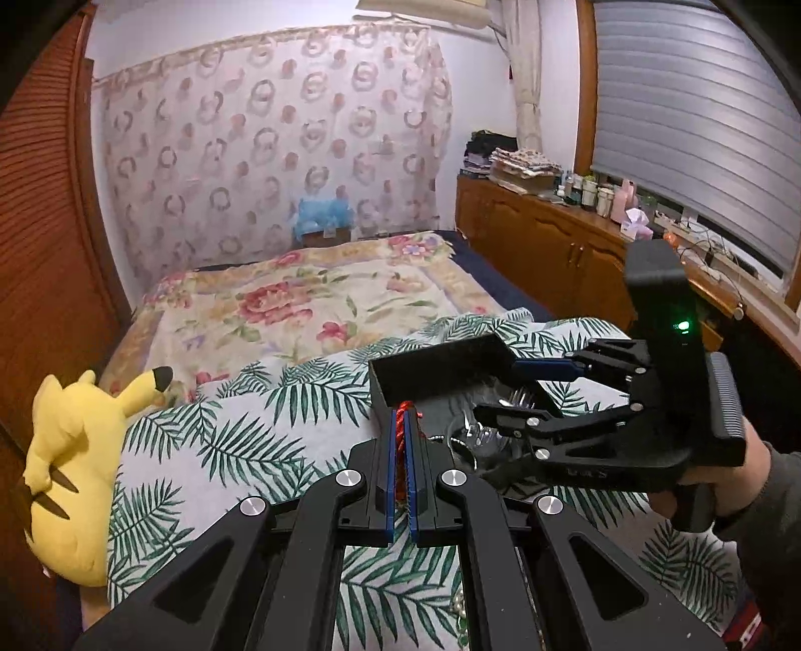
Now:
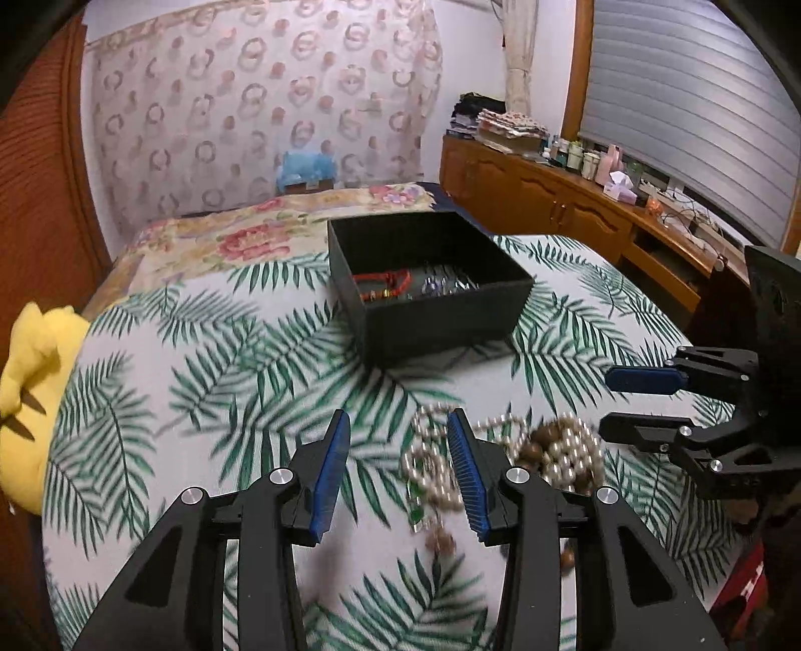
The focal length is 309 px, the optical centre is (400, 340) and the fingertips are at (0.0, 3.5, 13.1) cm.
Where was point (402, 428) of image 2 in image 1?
[452, 572]
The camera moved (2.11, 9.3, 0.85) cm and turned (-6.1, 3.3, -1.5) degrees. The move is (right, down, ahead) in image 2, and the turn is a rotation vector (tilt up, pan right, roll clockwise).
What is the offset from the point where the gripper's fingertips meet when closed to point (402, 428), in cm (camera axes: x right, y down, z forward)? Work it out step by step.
Match in image 1: (452, 572)
Lens distortion: too large to triangulate
Estimated depth ≈ 18.1 cm
Right of the camera ≈ 0.2 cm
Down from the camera ≈ 5.3 cm
Offset = (right, down, depth) - fingertips = (0.2, 5.3, 18.1) - (0.0, 3.5, 13.1) = (0.2, 1.8, 5.0) cm
Between the fingers? no
